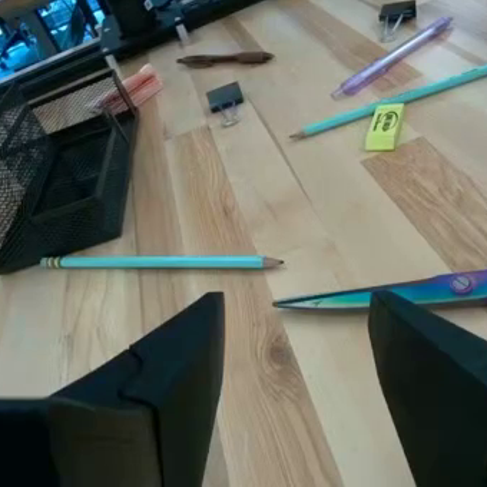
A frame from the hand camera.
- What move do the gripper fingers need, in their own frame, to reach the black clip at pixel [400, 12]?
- 0.130 m right, 0.107 m up and 0.411 m forward
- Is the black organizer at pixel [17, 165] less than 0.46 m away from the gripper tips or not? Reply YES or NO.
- YES
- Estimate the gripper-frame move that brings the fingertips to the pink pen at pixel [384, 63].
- 0.098 m right, 0.057 m up and 0.332 m forward
